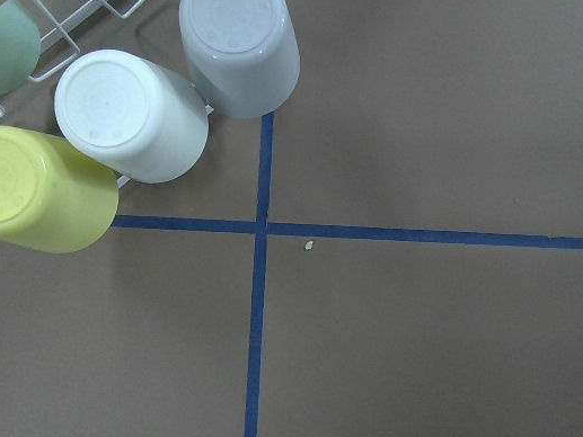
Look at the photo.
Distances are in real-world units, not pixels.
The straight-line distance between the spot at pixel <494, 42> and the spot at pixel <519, 131> is 7.7 centimeters.
The camera is separated from the spot at pixel <494, 42> by 43.2 centimeters.
Of the two, the spot at pixel <20, 43> and the spot at pixel <519, 131>, the one nearest the camera is the spot at pixel <20, 43>.
Looking through the camera, the spot at pixel <102, 255> is about 42.2 centimeters away.
The image puts the spot at pixel <476, 101> at a depth of 42.8 centimeters.
By my estimate, the spot at pixel <72, 330> is 41.7 centimeters from the camera.
